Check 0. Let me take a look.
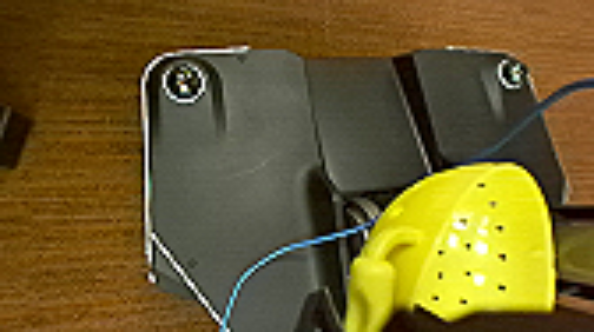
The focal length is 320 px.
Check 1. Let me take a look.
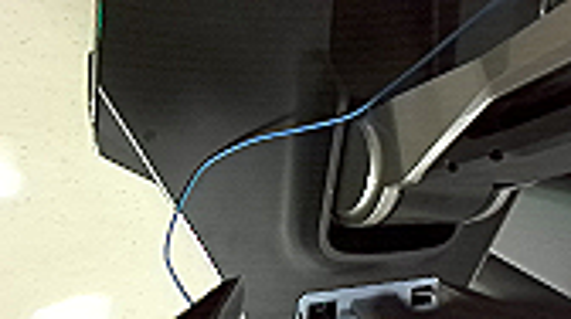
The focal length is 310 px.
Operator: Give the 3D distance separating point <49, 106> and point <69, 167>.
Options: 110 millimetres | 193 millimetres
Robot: 110 millimetres
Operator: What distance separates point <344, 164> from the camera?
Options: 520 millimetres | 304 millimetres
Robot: 304 millimetres
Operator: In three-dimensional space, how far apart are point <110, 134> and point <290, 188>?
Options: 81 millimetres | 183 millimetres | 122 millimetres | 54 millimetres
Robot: 183 millimetres
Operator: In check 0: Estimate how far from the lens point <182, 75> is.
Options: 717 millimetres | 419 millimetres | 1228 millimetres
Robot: 419 millimetres
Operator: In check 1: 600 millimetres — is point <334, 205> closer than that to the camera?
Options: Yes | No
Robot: Yes
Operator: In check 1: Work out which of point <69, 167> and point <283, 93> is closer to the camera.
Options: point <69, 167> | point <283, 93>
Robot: point <283, 93>
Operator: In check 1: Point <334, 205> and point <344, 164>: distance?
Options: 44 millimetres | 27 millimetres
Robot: 44 millimetres
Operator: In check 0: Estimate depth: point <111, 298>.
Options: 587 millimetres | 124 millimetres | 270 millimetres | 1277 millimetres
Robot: 587 millimetres
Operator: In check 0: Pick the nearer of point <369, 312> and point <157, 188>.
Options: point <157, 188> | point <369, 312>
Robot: point <369, 312>
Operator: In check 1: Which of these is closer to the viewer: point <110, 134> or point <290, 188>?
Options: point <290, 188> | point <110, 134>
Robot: point <110, 134>
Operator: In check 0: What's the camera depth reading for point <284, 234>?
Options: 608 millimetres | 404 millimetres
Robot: 404 millimetres
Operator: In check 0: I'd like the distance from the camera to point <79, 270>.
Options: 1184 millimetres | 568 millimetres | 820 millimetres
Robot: 568 millimetres
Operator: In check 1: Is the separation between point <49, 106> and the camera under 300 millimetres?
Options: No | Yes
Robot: No
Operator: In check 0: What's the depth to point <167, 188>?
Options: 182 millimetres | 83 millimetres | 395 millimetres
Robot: 395 millimetres
